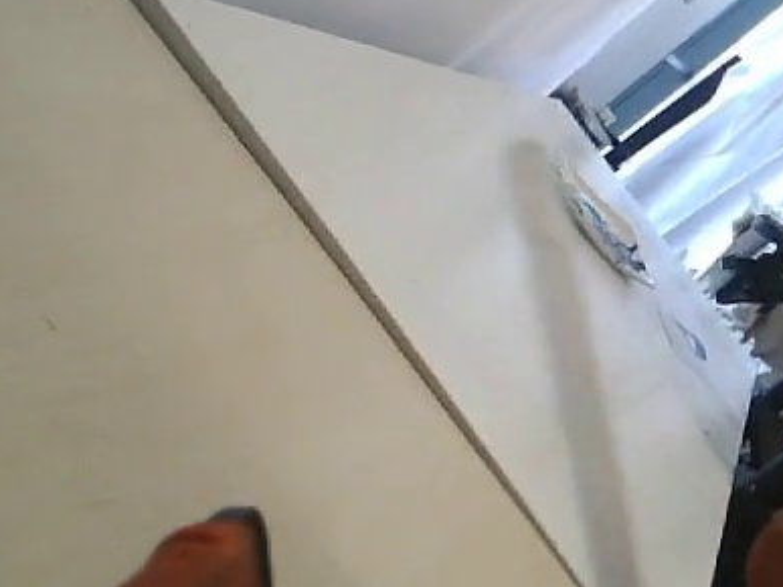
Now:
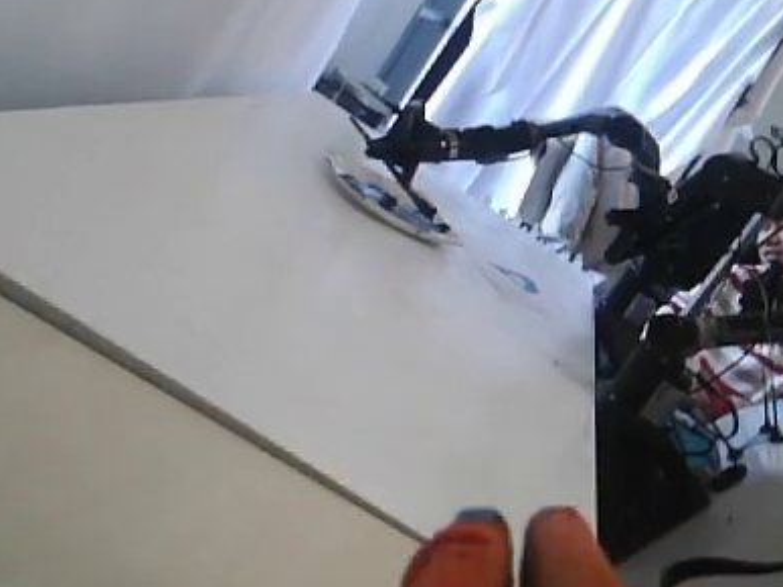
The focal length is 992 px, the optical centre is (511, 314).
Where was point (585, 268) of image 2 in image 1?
[754, 354]
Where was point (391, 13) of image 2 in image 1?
[643, 49]
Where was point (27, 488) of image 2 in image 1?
[250, 367]
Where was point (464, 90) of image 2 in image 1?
[689, 143]
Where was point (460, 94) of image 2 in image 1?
[683, 146]
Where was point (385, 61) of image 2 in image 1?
[620, 93]
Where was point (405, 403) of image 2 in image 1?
[567, 416]
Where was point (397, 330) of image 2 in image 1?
[576, 346]
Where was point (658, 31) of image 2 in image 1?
out of view
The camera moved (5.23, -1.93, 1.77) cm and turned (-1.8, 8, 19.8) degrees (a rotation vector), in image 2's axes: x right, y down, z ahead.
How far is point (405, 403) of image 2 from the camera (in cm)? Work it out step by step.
Match in image 1: (567, 416)
Lens distortion: small
Corrected for the turn = (567, 416) rotated by (1.8, -8, -19.8) degrees = (457, 384)
Parallax in x = 457 - 405 = 52 px
Pixels from centre = 457 - 511 = -54 px
Depth = (focal length · move right - pixels from centre · move ahead) / parallax = (992 · 5.23 - (-54) · 1.77) / 52 = (5188.16 - (-95.58)) / 52 = 5283.74 / 52 = 101.6 cm
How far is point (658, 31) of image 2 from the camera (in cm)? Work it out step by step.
Match in image 1: out of view, so can't triangulate
Depth ≈ 394.5 cm
